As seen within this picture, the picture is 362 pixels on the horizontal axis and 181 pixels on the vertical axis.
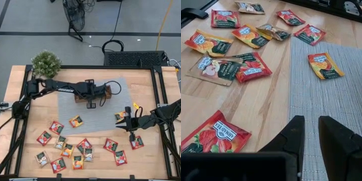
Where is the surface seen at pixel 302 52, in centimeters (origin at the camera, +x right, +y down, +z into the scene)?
(7.4, -8.8, 37.5)

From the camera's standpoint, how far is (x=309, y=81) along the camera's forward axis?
1.035 feet

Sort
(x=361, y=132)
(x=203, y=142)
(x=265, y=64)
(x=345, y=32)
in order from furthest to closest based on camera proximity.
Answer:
1. (x=345, y=32)
2. (x=265, y=64)
3. (x=361, y=132)
4. (x=203, y=142)

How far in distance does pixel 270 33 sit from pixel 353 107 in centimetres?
25.7

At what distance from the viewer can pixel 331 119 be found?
91 millimetres

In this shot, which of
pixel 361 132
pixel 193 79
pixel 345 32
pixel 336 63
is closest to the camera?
pixel 361 132

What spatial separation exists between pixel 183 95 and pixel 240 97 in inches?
3.28

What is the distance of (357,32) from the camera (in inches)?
19.26

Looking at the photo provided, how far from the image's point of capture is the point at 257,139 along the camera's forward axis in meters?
0.231

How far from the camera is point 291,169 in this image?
1.50 inches

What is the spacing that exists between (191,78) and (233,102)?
88 millimetres

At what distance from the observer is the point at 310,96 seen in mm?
290

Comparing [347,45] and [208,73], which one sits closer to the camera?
[208,73]

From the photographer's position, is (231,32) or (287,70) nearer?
(287,70)

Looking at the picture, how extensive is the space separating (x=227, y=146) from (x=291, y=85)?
15.1cm

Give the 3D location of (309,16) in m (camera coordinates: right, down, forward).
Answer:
(0.123, -0.240, 0.512)

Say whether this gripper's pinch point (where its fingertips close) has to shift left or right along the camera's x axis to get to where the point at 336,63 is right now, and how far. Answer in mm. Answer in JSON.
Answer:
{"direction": "right", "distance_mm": 126}

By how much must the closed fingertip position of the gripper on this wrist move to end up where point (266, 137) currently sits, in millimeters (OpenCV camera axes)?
(-34, 48, 127)

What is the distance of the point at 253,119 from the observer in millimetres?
252

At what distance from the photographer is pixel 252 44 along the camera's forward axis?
1.213 ft

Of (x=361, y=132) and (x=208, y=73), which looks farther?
(x=208, y=73)

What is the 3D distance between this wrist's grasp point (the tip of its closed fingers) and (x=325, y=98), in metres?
0.199

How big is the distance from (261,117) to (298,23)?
12.86 inches

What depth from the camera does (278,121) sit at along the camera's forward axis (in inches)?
9.92

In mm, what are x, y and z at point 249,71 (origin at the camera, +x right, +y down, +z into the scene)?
(-39, -36, 309)

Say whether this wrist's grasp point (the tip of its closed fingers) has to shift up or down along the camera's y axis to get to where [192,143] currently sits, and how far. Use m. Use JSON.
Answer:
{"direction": "down", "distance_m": 0.048}

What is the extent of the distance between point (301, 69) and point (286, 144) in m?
0.287
